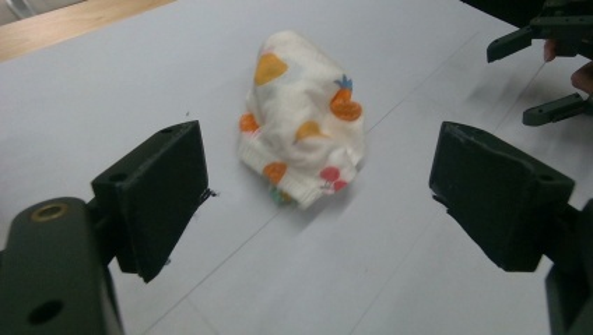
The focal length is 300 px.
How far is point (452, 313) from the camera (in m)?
0.210
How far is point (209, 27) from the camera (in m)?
0.358
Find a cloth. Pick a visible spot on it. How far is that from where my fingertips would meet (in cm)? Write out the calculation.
Where the fingertips would meet: at (309, 154), depth: about 10.8 cm
Cloth: at (301, 147), depth: about 21.7 cm
Ahead = object depth - fingertip depth = 21.7 - 10.8 = 10.9 cm
Right of the fingertips: about -0.1 cm
Down from the fingertips: about -1.0 cm
Straight-line distance = sqrt(ahead^2 + right^2 + down^2) = sqrt(10.9^2 + (-0.1)^2 + (-1.0)^2) = 10.9 cm
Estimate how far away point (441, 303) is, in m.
0.213
